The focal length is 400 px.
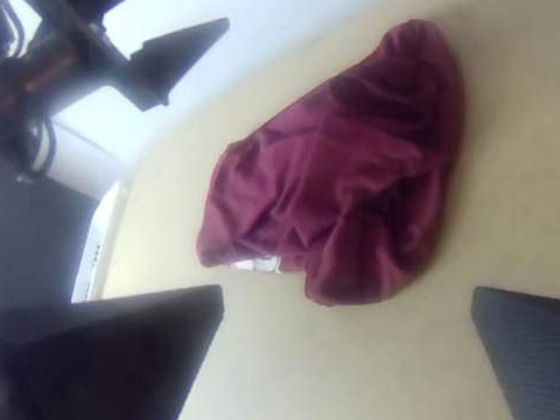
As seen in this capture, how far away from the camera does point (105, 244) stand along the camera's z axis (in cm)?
87.6

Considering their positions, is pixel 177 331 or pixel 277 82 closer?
pixel 177 331

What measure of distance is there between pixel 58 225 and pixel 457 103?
1767 mm

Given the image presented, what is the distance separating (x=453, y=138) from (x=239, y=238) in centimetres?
25.3

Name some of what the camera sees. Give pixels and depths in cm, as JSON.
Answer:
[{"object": "shirt", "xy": [340, 167], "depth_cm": 33.8}]

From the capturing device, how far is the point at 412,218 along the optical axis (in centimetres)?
29.0

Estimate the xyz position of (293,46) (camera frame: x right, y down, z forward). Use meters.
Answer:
(0.017, -0.302, 0.700)

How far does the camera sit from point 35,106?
0.816ft

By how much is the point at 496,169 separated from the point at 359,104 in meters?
0.140

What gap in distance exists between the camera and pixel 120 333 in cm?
6.9

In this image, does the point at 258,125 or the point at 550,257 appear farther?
the point at 258,125

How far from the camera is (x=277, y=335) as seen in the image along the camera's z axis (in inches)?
14.59

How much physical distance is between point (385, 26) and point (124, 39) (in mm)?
586

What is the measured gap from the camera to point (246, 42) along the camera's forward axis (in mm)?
715

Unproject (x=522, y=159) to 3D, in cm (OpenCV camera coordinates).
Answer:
(17.0, -3.6, 24.6)

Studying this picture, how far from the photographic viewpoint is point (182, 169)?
0.708 meters

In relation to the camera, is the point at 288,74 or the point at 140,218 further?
the point at 140,218

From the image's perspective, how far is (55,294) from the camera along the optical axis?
5.012 ft
